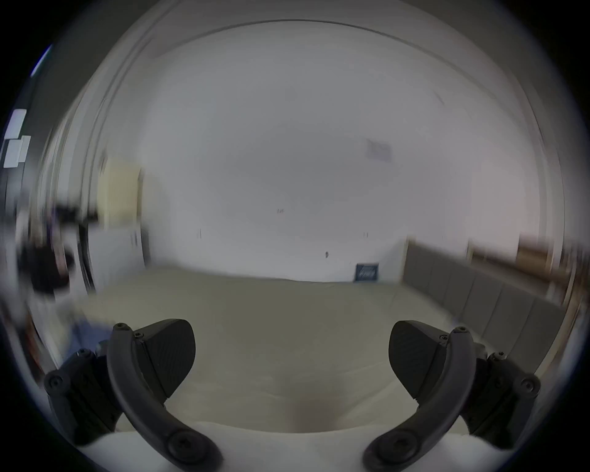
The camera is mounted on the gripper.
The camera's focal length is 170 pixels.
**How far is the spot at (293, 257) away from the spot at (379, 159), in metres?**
0.919 m

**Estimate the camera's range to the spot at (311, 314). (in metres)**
0.726 m

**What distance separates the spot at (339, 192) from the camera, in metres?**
1.114 m

